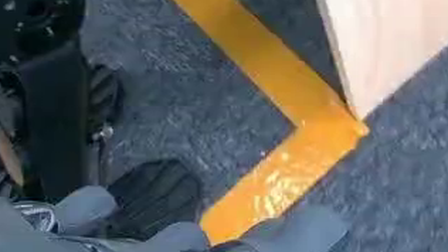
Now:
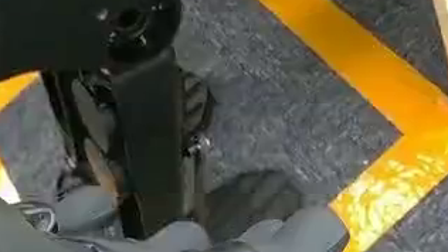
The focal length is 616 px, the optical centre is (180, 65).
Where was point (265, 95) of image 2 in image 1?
[173, 89]
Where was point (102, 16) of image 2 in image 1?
[10, 6]
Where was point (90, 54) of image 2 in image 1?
out of view
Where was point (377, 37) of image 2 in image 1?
[280, 37]
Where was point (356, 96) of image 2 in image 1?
[256, 92]
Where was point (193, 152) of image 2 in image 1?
[97, 139]
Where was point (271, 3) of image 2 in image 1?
[183, 1]
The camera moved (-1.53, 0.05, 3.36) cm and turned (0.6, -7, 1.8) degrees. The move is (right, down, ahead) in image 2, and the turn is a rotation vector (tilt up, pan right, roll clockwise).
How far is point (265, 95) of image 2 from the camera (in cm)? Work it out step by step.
In image 1: (173, 89)
Lens distortion: small
Without the rotation = (173, 89) rotated by (-0.6, 7, -1.8) degrees = (249, 95)
Parallax in x = 249 − 265 = -16 px
Pixels from centre = 249 − 180 = 69 px
Depth = (focal length × move right − pixels from centre × move ahead) ÷ parallax = (616 × (-1.53) − 69 × 3.36) ÷ (-16) = (-942.48 − 231.84) ÷ (-16) = -1174.32 ÷ (-16) = 73.4 cm
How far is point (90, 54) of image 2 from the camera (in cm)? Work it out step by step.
In image 1: out of view, so can't triangulate
Estimated depth ≈ 33.8 cm
